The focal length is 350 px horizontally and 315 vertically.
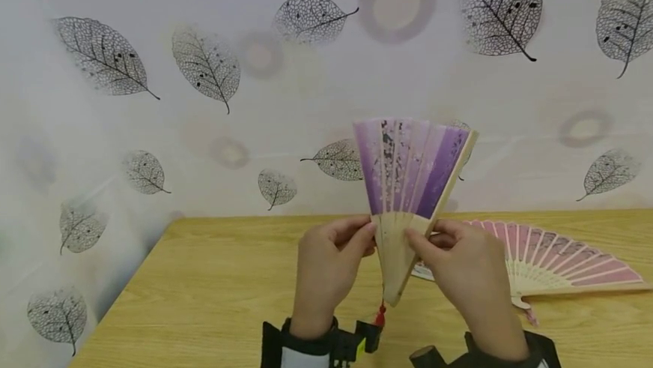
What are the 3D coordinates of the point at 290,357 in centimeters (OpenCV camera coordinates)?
(-3.0, 15.8, 29.5)

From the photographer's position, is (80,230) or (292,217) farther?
(292,217)

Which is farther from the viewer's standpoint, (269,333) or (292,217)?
(292,217)

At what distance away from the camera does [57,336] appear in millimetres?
491

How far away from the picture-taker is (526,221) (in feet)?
2.181

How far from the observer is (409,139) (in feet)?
1.177

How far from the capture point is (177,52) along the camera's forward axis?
52.4 centimetres

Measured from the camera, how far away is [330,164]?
2.134 feet

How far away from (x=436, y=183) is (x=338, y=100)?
269mm

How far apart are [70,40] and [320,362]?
0.584 metres

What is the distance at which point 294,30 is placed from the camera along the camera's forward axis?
0.499 m

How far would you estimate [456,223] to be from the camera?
0.339m

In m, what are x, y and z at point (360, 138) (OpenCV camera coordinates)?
(0.032, -0.048, 0.337)

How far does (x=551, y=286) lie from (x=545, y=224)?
0.554 ft

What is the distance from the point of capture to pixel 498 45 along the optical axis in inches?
19.56

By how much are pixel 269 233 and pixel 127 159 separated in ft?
1.020

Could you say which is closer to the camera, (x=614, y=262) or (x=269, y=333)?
(x=269, y=333)

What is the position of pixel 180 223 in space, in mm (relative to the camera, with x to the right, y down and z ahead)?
(-319, 95, 758)

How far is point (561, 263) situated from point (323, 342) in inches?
17.73

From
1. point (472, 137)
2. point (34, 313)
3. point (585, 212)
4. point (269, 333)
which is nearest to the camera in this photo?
point (269, 333)

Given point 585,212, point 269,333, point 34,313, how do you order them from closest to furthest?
point 269,333 < point 34,313 < point 585,212

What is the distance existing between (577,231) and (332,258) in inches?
20.77

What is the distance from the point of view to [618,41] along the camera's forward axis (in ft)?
1.602
